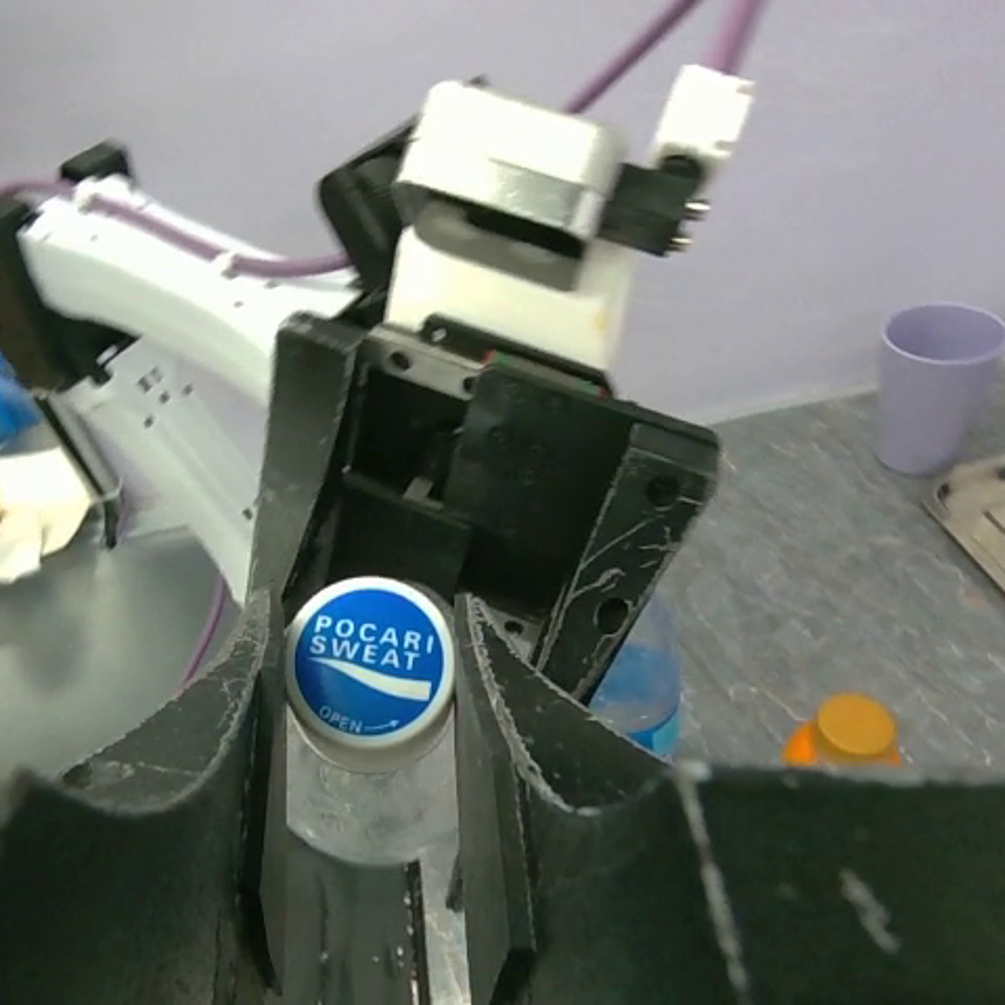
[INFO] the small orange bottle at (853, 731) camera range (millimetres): 438
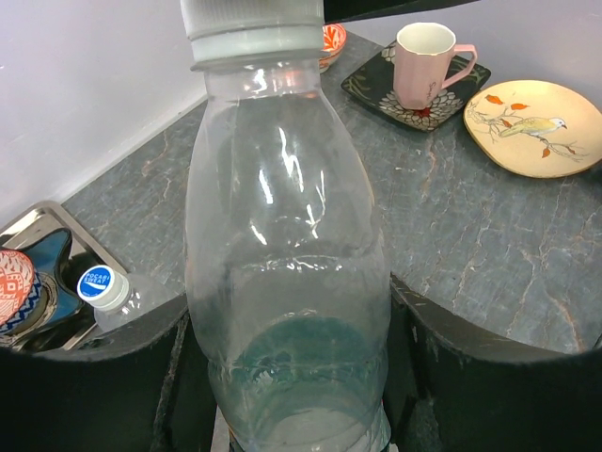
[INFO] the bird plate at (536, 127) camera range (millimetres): 569
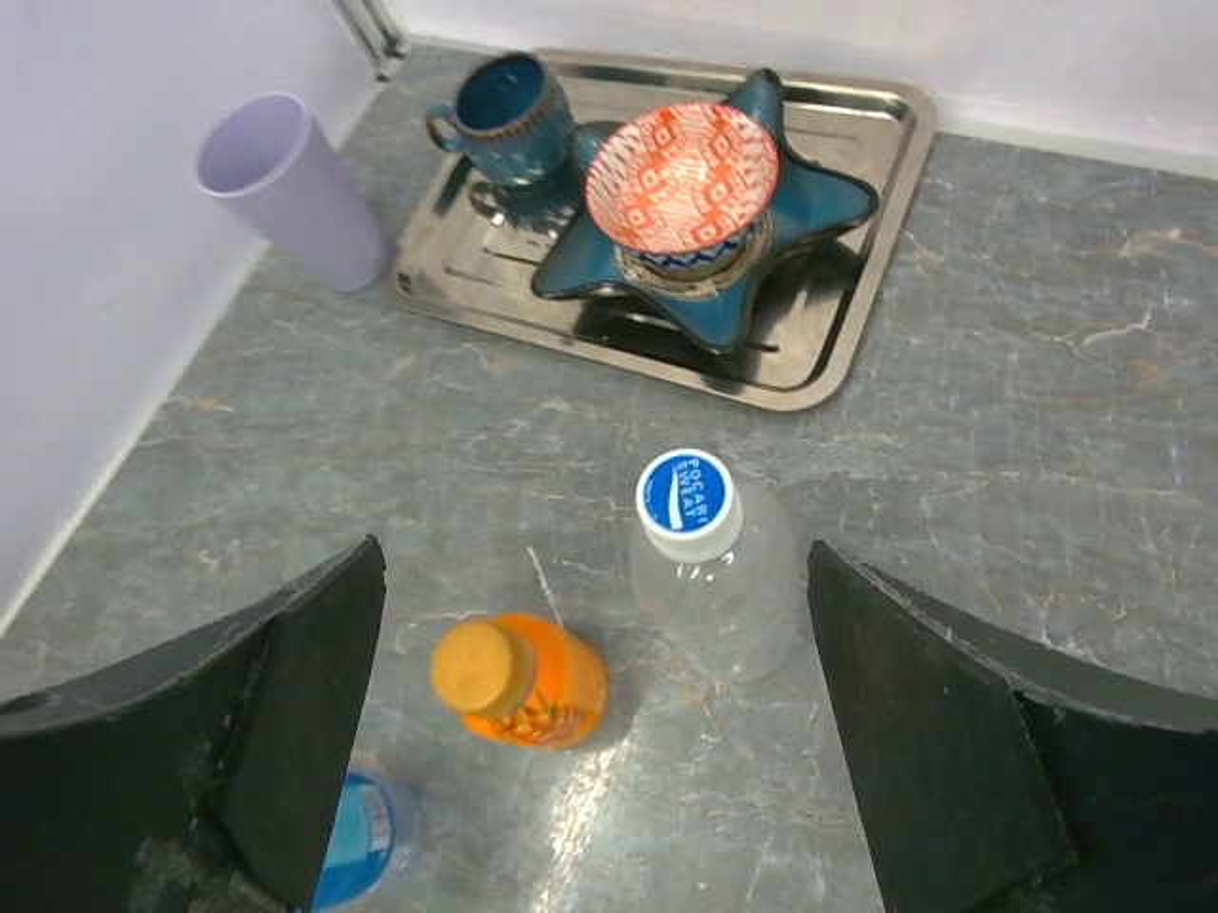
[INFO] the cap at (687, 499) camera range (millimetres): 219
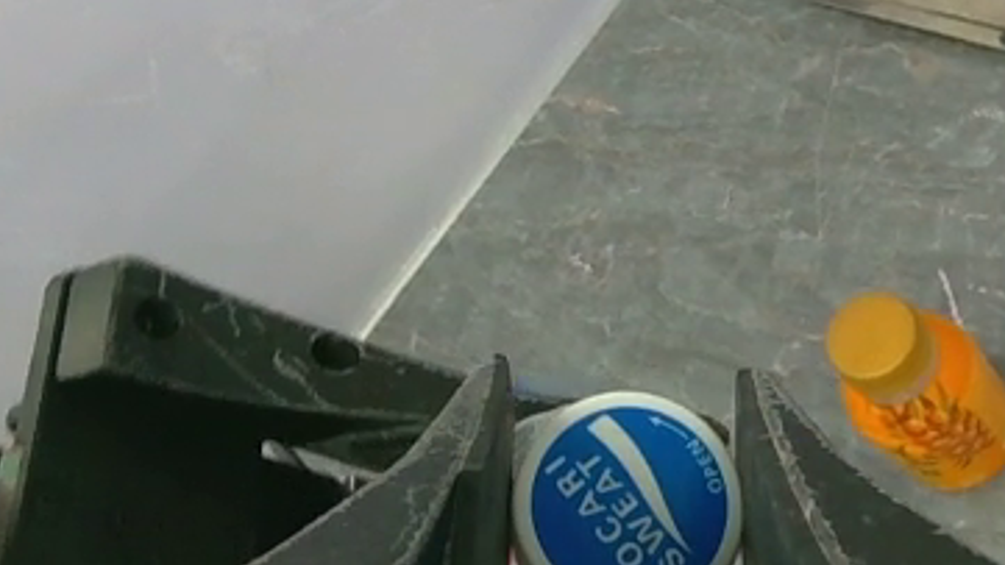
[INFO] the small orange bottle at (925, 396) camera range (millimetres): 445
